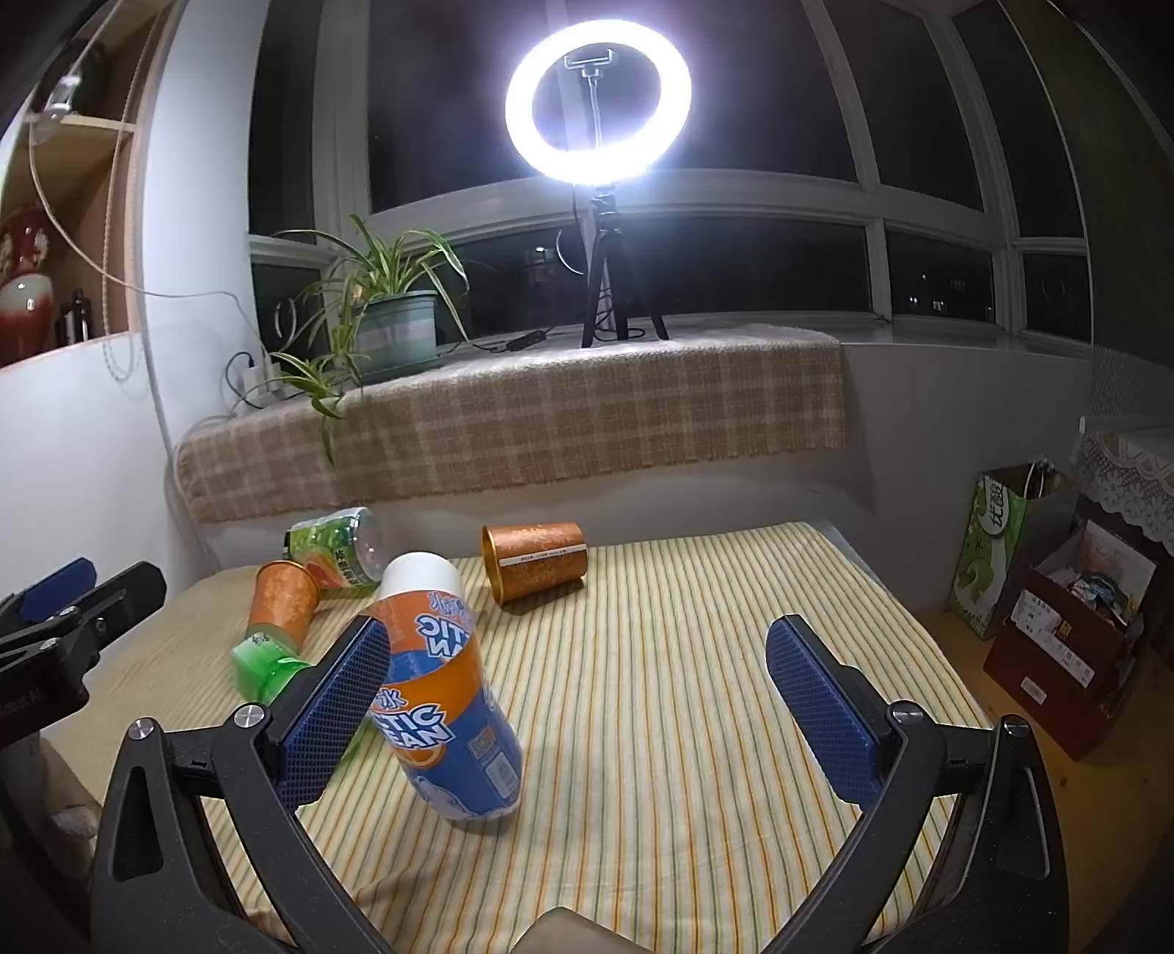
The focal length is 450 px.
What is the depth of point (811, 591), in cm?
34.4
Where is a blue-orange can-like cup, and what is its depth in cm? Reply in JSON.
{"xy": [438, 713], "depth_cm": 16.0}
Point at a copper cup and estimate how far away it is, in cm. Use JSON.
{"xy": [532, 558], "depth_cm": 37.1}
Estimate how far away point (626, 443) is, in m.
0.475
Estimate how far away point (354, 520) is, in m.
0.409
